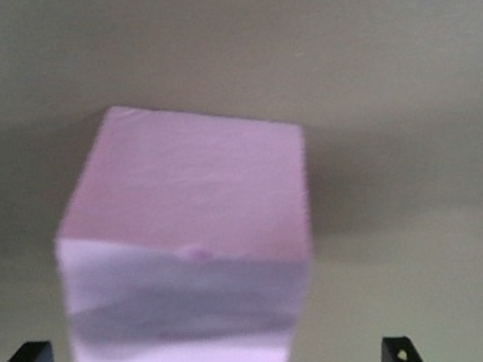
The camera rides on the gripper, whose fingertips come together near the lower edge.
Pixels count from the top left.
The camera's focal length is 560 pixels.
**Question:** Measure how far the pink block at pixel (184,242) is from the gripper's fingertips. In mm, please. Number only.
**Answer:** 44

